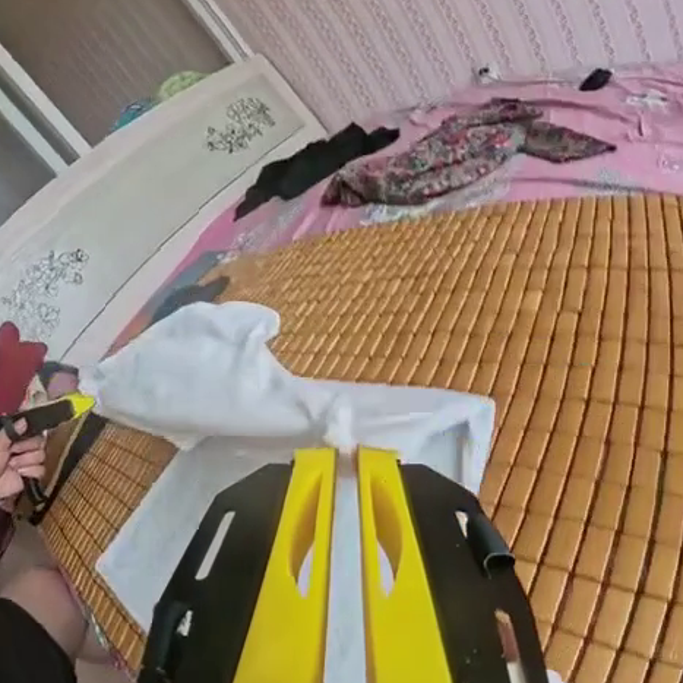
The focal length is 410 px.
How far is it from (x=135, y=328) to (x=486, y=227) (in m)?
0.94

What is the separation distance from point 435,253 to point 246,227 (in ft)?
2.67

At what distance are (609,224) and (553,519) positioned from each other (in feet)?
1.25

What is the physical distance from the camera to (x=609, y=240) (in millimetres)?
419

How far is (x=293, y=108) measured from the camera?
1.63m

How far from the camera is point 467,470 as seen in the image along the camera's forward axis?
281mm

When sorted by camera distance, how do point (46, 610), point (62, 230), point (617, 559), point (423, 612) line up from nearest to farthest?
point (423, 612) < point (617, 559) < point (46, 610) < point (62, 230)

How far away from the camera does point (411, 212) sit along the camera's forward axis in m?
0.72

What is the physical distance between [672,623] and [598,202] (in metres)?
0.51

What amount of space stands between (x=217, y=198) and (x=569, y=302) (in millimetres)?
1278

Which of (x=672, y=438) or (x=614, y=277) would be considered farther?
(x=614, y=277)

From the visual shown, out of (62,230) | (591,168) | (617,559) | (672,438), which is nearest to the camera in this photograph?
(617,559)

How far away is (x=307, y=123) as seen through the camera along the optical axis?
1.68 m

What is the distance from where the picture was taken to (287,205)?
1.17 metres

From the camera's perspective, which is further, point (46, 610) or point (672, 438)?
point (46, 610)

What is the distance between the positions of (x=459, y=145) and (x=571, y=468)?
0.70 metres

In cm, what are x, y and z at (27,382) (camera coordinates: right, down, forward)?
(-59.4, 4.2, 65.0)

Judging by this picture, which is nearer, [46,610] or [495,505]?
[495,505]

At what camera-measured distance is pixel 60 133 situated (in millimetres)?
1088

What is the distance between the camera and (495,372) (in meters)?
0.36

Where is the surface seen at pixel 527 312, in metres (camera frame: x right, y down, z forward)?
(0.185, -0.036, 0.395)

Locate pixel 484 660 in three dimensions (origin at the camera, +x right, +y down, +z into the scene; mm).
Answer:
(24, 50, 50)

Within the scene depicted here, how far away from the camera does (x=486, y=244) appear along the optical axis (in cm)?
51.9
